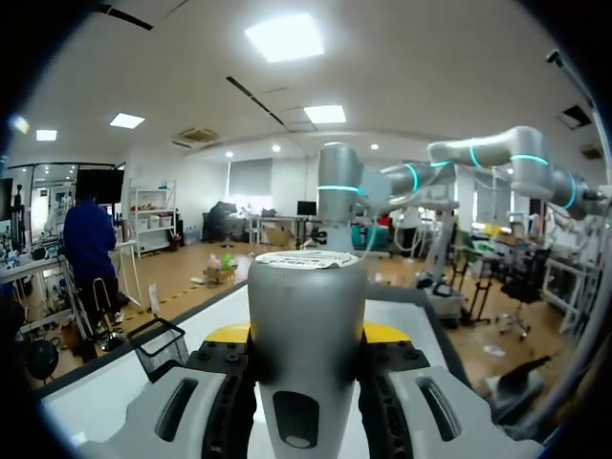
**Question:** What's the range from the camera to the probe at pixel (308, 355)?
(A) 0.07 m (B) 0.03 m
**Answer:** (A)

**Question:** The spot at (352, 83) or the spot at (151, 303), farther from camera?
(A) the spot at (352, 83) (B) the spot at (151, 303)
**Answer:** (A)

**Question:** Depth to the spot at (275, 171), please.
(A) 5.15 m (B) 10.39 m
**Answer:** (A)

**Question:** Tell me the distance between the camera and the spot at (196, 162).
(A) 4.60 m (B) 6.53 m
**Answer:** (A)

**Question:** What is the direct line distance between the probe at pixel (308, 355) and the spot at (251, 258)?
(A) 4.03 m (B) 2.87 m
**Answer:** (A)

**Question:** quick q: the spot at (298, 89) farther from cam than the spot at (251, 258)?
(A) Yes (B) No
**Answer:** (B)

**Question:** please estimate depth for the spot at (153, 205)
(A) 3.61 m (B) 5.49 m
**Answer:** (A)

